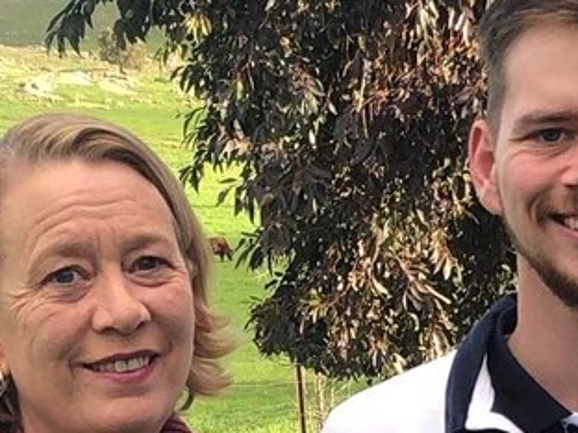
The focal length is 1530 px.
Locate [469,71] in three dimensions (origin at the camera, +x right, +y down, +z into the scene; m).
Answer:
(1.00, -0.80, 8.46)

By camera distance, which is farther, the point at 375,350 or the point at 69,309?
the point at 375,350

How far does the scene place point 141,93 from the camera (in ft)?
232

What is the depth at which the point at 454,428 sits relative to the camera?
1.98 metres

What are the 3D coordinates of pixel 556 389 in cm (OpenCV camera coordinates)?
(35, 23, 200)

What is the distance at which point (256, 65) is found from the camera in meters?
8.73

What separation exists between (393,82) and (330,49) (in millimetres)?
617

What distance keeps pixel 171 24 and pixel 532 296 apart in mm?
7504

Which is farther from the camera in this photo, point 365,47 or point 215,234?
point 215,234

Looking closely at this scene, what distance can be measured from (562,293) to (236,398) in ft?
78.3

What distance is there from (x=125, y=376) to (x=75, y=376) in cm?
6

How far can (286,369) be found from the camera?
96.6 ft

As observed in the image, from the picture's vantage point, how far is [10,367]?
80.1 inches

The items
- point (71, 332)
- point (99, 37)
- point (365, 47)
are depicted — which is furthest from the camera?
point (99, 37)

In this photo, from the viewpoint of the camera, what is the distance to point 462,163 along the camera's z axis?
895 cm

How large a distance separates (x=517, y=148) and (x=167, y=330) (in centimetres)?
52

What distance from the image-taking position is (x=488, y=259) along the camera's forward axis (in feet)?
32.1

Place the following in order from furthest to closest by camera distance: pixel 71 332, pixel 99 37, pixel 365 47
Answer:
pixel 99 37
pixel 365 47
pixel 71 332

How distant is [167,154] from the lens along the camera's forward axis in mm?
40930

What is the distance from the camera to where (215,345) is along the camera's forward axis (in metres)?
2.30

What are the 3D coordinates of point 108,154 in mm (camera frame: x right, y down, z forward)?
(-241, -83, 2062)

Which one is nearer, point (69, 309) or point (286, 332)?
point (69, 309)

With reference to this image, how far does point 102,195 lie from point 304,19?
6.85 m
